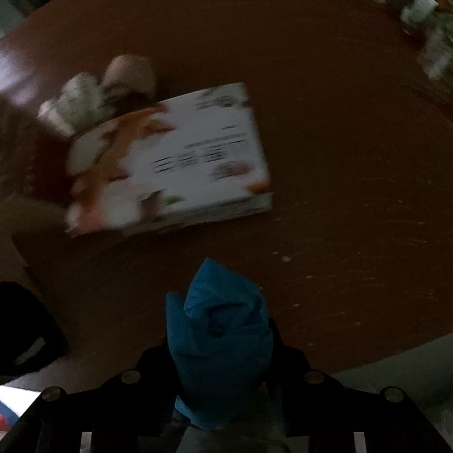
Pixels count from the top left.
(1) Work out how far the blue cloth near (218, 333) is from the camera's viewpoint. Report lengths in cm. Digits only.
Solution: 9.0
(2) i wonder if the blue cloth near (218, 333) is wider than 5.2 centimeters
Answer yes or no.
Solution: No.
